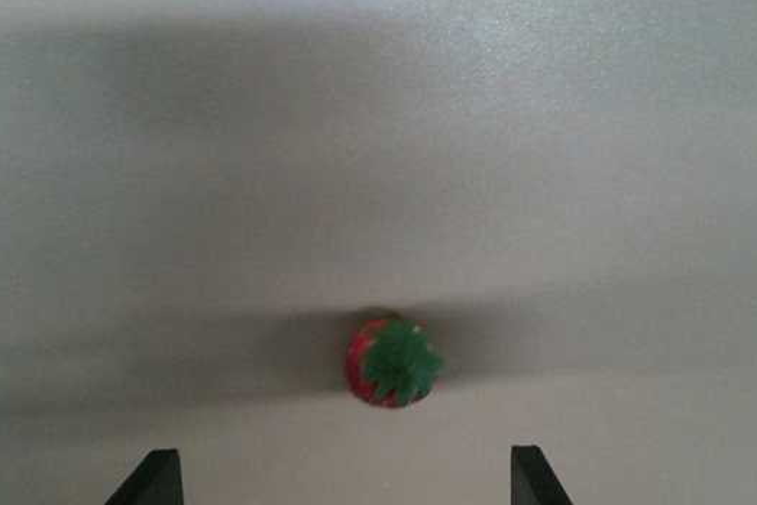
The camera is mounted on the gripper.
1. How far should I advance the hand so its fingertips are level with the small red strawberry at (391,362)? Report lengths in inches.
1.0
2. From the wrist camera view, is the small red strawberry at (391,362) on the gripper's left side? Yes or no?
no
